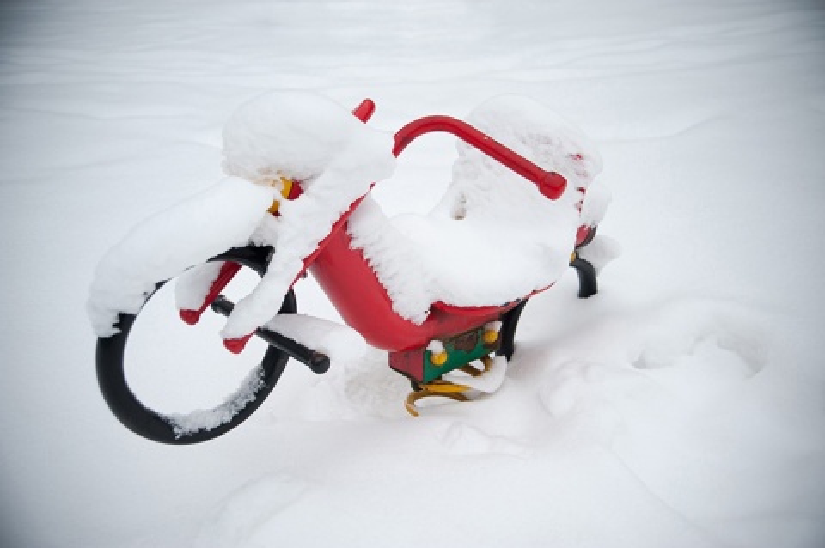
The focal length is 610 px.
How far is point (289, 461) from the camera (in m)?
1.031
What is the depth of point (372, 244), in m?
0.934
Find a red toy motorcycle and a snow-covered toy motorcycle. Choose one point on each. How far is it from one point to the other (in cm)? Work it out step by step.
Red toy motorcycle: pixel (351, 299), depth ≈ 96.6 cm
Snow-covered toy motorcycle: pixel (356, 248), depth ≈ 92.1 cm
Gap across the image ≈ 8.1 cm
Depth gap = 96.6 - 92.1 = 4.5 cm
Straight-line distance = √(gap across the image² + depth gap²) = √(8.1² + 4.5²) = 9.3 cm
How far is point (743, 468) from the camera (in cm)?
98.0
